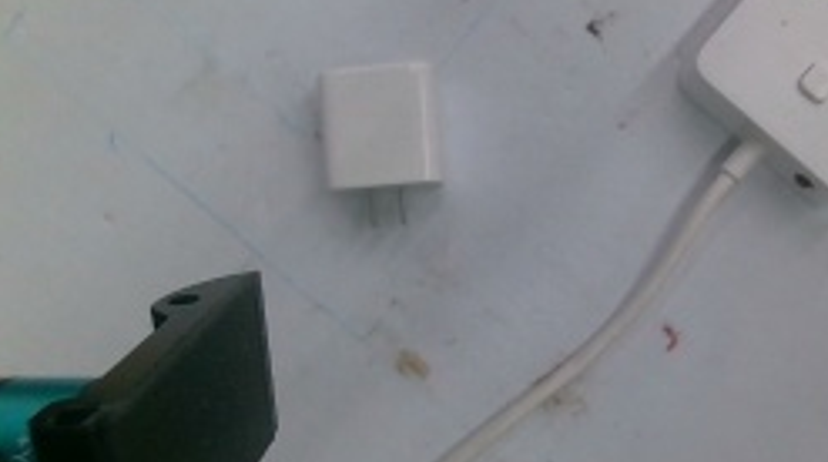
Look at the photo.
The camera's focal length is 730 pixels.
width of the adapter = 0.046 meters
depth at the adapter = 0.293 meters
